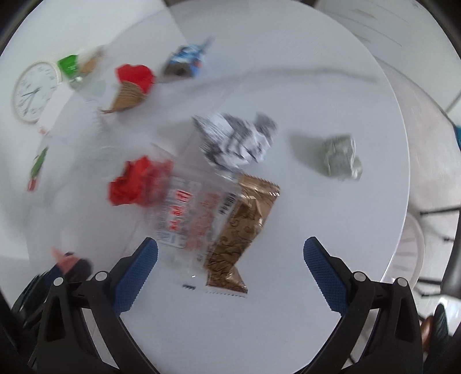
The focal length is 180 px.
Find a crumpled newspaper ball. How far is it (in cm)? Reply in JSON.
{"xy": [236, 138], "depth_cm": 12.0}
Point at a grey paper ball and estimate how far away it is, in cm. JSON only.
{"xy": [342, 156], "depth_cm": 11.5}
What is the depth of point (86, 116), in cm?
28.2
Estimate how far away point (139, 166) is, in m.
0.13
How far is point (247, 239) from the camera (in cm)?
11.4
